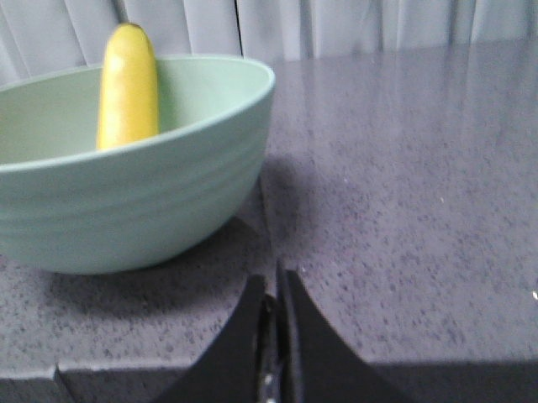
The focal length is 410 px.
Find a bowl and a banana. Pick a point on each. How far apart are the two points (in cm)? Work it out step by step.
Bowl: pixel (85, 210), depth ≈ 17.7 cm
Banana: pixel (129, 96), depth ≈ 28.3 cm
Gap across the image ≈ 7.5 cm
Depth gap = 28.3 − 17.7 = 10.6 cm
Straight-line distance = √(gap across the image² + depth gap²) = √(7.5² + 10.6²) = 13.0 cm
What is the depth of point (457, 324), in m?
0.191
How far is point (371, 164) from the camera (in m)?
0.343
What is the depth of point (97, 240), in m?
0.191
